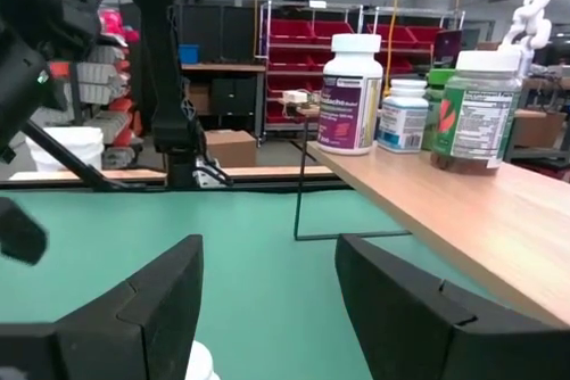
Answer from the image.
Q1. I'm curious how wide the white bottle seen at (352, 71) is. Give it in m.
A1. around 0.062 m

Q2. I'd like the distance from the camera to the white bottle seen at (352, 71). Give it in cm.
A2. around 39.0 cm

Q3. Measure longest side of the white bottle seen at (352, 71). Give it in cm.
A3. around 12.9 cm

